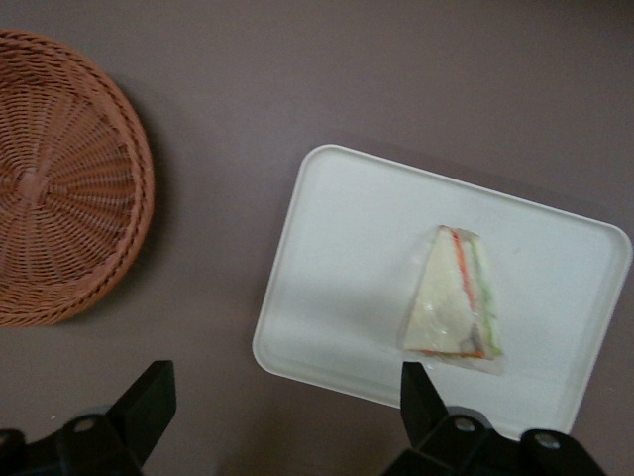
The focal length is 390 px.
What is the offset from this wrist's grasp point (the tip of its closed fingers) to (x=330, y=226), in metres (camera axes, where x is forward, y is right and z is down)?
(0.270, 0.024, -0.071)

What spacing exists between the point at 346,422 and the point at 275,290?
18.0 cm

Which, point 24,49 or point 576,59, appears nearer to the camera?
point 24,49

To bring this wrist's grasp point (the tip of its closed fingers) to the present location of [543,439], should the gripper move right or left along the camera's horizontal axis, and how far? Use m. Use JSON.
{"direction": "right", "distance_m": 0.068}

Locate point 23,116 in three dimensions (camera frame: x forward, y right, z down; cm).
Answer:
(41.8, -32.4, -13.8)

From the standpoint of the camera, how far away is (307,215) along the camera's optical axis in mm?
433

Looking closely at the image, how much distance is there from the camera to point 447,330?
1.447ft

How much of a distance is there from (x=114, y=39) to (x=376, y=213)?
1.143 ft

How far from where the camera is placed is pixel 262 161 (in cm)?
43.1

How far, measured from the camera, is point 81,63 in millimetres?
374

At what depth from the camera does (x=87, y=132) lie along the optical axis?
41.8 cm

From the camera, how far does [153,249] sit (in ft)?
1.437

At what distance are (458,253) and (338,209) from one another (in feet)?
0.473

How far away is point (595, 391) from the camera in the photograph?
0.445 metres

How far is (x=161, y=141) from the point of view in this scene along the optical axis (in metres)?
0.429

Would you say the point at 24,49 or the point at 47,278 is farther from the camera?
the point at 47,278

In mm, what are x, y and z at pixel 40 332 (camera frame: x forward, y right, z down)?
(447, -327, 105)

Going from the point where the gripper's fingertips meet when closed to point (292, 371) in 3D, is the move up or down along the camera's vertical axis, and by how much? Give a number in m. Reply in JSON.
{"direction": "down", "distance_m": 0.097}

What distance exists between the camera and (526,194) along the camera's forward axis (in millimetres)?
429

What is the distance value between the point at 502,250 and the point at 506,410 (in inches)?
7.43

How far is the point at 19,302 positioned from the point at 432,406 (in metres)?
0.459

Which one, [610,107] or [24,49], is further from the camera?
[610,107]

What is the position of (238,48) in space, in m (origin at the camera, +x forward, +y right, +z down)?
(0.421, -0.090, -0.215)

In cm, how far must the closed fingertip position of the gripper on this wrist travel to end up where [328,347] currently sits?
29.0

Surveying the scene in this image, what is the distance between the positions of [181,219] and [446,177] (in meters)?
0.300
